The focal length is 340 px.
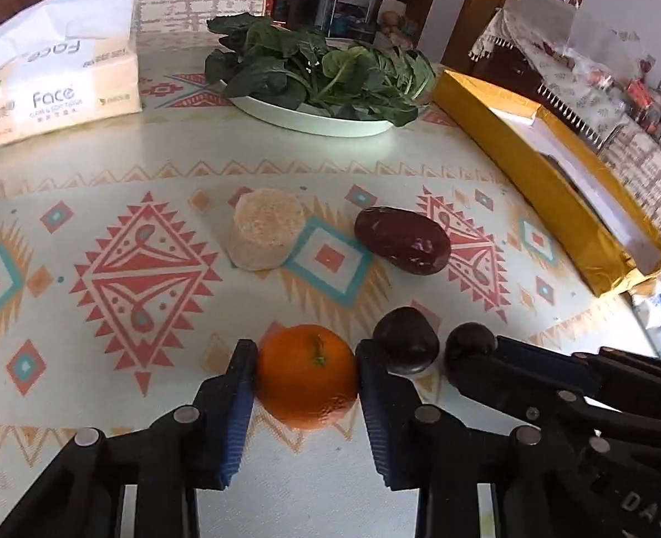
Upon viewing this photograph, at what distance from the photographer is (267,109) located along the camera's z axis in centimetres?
22.5

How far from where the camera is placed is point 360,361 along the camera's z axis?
0.110 m

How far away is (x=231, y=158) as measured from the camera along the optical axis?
206 millimetres

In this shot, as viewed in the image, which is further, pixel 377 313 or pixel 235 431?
pixel 377 313

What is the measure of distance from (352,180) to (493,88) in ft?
1.088

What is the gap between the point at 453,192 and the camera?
0.247 meters

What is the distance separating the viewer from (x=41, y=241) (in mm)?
131

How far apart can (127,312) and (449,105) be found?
383 millimetres

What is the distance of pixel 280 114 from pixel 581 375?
241 millimetres

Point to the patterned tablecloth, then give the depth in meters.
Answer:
(290,524), 0.094 meters

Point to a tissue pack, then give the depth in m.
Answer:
[59,97], 0.163 m

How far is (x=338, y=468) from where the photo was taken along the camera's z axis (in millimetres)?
112

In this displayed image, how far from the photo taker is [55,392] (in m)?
0.095

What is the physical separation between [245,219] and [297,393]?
8.0 cm

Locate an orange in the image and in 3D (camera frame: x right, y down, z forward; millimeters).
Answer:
(309, 375), at (-6, 32, 100)

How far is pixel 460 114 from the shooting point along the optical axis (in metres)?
0.338

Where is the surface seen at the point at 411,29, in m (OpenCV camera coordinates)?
(0.810, -2.257, 2.601)

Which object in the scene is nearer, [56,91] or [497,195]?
[56,91]

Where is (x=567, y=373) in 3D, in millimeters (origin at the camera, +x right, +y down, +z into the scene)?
(101, 44, 115)

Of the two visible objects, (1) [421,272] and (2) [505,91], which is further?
(2) [505,91]
